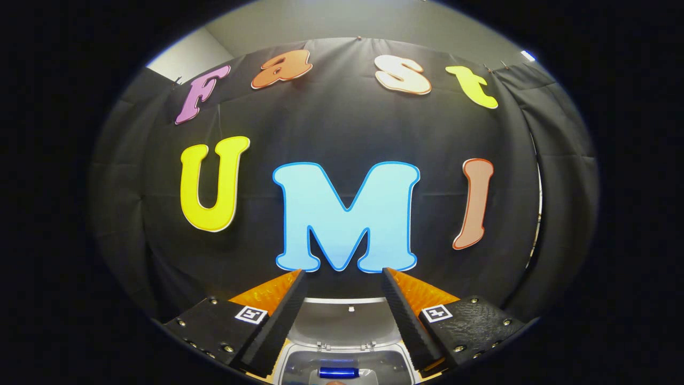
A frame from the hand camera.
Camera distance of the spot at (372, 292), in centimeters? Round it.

40

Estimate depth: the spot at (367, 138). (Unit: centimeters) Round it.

37

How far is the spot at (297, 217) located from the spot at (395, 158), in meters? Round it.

0.27

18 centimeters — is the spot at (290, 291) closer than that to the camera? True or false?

True.

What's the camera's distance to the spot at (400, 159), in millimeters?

368

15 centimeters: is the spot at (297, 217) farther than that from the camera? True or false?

True.

